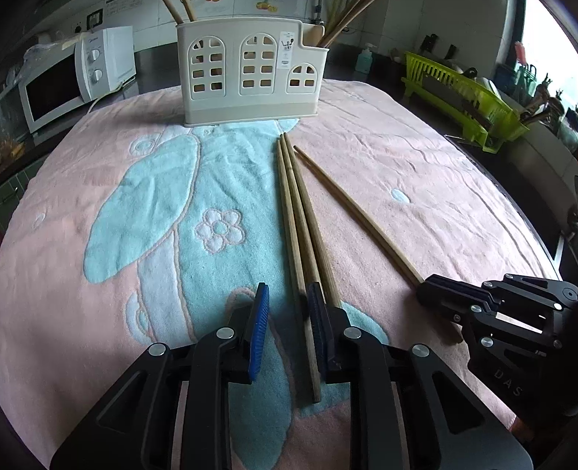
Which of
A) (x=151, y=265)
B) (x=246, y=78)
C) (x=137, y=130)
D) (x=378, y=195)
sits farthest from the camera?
(x=137, y=130)

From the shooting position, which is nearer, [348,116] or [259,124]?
[259,124]

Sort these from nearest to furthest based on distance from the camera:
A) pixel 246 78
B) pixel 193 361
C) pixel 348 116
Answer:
pixel 193 361, pixel 246 78, pixel 348 116

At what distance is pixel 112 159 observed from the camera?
20.0 cm

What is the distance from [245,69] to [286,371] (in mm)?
296

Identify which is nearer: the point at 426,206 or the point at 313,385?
the point at 313,385

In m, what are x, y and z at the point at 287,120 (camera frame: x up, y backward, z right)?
(0.155, -0.281, -0.002)

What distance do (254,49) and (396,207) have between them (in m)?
0.236

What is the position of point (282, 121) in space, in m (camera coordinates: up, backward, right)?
(0.150, -0.276, -0.009)

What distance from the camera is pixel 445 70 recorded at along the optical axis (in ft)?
1.414

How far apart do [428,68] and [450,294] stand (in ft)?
2.589

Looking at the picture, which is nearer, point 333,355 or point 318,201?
point 333,355

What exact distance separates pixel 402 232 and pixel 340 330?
12.7cm

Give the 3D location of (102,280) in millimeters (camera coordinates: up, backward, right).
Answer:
(-33, -118, -132)

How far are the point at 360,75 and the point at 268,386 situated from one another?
1.048 meters

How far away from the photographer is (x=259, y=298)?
0.107m

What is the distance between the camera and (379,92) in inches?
18.69

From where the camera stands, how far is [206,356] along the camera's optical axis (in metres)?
0.062

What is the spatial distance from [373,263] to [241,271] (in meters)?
0.091

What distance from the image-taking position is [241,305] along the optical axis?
12.8 centimetres

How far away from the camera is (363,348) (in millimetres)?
68

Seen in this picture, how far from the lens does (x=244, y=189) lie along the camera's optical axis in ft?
0.608

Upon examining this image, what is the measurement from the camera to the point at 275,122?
27.4cm
